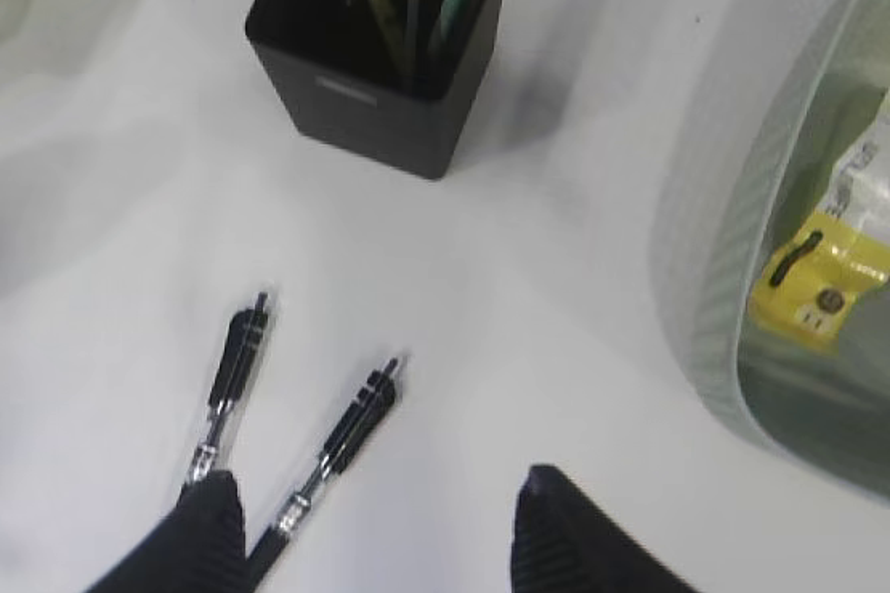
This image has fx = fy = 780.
Input: where's the black pen holder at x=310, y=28 from the tool tip, lateral vertical and depth
Output: 0.8 inches to the left, 2.0 inches up, 9.7 inches forward
